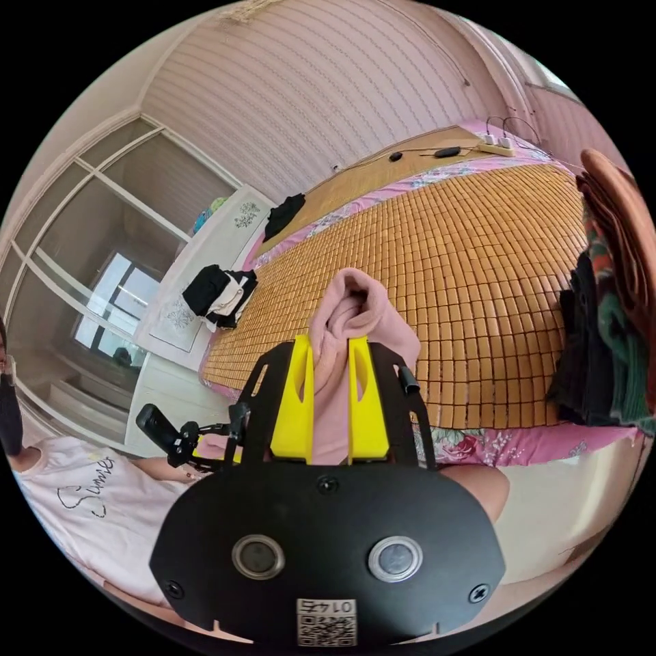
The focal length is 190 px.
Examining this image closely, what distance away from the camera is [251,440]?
0.060 metres

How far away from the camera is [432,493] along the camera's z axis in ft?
0.128

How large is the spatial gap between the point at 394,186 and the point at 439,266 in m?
0.591

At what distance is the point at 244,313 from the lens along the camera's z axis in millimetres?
1022

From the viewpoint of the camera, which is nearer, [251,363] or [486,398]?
[486,398]

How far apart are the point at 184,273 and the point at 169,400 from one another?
0.997 m

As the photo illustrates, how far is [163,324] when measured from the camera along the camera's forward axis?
1074 mm

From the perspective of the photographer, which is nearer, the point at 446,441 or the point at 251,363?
the point at 446,441

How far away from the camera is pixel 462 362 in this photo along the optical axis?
0.963 ft

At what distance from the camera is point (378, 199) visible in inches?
28.27

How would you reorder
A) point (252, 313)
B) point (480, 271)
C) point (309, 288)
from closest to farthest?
1. point (480, 271)
2. point (309, 288)
3. point (252, 313)

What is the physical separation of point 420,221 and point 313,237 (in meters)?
0.584

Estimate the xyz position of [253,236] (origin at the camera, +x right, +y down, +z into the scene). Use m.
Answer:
(-0.706, -0.955, 1.614)

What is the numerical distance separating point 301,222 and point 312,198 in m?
0.389

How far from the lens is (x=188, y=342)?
1.189 m

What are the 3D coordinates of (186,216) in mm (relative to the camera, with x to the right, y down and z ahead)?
(-1508, -1268, 1477)

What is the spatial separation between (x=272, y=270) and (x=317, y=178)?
1280 mm

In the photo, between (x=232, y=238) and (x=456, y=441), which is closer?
(x=456, y=441)

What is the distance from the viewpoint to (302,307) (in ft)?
2.230

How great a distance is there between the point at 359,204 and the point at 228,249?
3.973 feet

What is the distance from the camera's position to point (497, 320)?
0.900 feet

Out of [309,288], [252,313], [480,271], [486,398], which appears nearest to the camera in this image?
[486,398]

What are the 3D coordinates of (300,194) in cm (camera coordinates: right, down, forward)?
(-26.3, -136.2, 154.5)
